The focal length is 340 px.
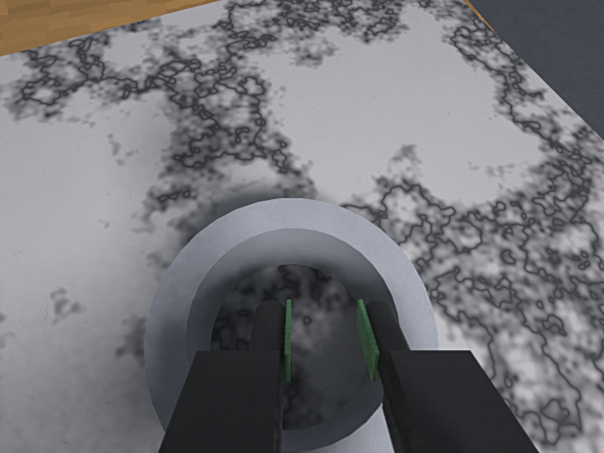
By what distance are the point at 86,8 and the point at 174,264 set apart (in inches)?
9.38

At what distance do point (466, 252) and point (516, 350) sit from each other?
5.4 cm

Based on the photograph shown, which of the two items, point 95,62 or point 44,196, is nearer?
point 44,196

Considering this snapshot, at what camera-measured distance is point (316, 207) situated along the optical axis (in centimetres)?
14.2

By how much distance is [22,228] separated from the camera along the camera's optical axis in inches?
7.07

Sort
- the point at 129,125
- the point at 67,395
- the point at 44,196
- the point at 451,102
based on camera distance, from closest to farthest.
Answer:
the point at 67,395 → the point at 44,196 → the point at 129,125 → the point at 451,102

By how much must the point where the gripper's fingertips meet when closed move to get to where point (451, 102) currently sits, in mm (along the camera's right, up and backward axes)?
(95, 114, -117)

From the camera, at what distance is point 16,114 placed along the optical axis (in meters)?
0.21

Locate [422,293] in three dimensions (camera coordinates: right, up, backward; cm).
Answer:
(4.6, -2.5, -13.0)

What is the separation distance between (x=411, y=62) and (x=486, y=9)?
184.6 cm

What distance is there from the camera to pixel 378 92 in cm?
23.4

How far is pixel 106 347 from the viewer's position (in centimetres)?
15.9

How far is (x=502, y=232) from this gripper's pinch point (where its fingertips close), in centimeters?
13.6

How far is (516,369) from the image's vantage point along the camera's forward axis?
167 millimetres

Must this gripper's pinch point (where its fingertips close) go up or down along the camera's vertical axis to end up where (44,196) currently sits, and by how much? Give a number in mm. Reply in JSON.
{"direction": "up", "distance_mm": 45}

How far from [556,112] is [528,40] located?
1761 millimetres

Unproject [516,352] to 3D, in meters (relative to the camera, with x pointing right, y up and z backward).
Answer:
(0.106, -0.062, -0.170)

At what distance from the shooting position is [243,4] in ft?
0.86

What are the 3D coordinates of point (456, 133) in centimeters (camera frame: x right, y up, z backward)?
(10.1, 6.1, -22.4)

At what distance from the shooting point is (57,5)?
0.817 feet

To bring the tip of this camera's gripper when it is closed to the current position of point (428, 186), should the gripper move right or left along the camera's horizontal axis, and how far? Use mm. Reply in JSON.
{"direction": "right", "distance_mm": 69}

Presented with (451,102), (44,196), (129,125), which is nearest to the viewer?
(44,196)

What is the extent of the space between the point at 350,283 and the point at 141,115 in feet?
0.54

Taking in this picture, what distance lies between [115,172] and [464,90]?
23.4 centimetres

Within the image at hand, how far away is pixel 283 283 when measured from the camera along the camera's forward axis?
0.18m
